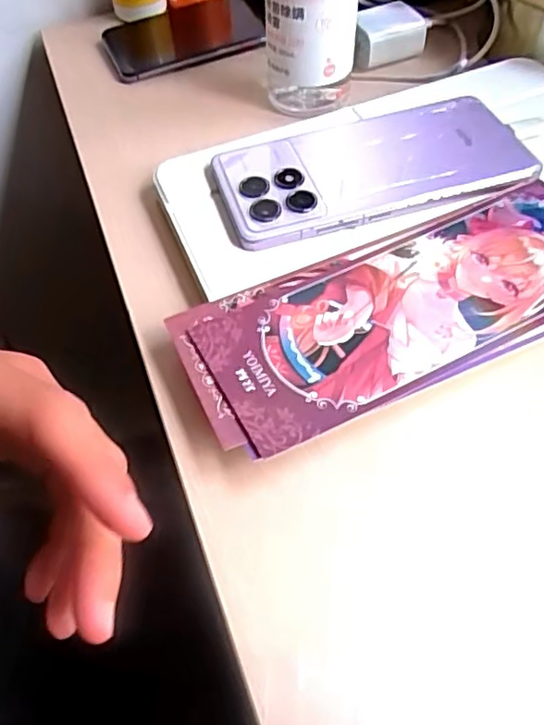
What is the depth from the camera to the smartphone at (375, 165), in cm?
32.6
